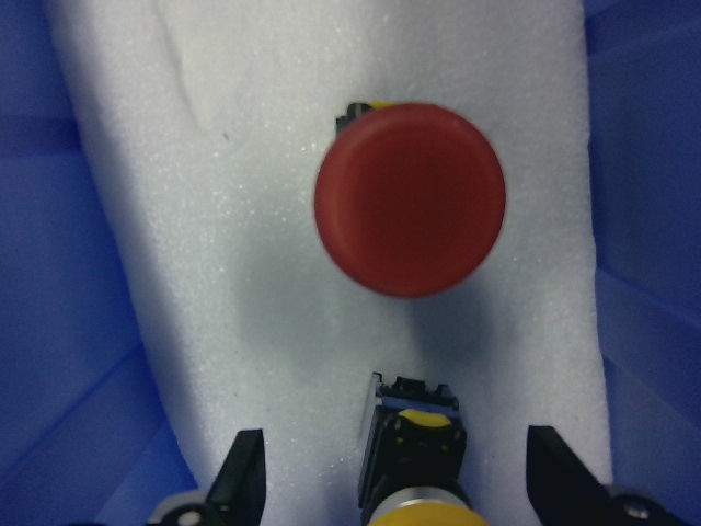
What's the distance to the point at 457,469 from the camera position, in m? around 0.149 m
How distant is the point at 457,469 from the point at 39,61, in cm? around 17.7 cm
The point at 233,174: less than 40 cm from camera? yes
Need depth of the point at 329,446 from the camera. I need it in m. around 0.189 m
